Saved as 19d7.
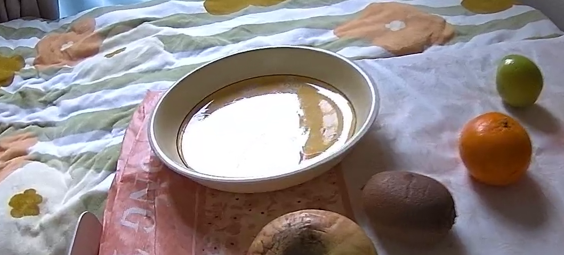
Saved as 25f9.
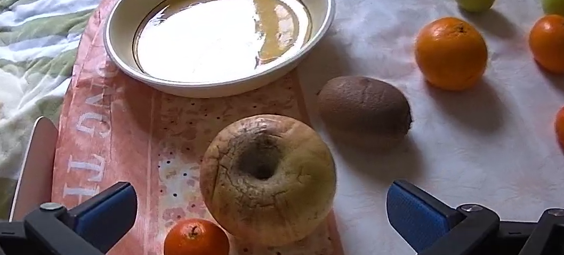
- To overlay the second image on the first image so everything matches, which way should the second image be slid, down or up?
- down
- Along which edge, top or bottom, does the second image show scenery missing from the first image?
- bottom
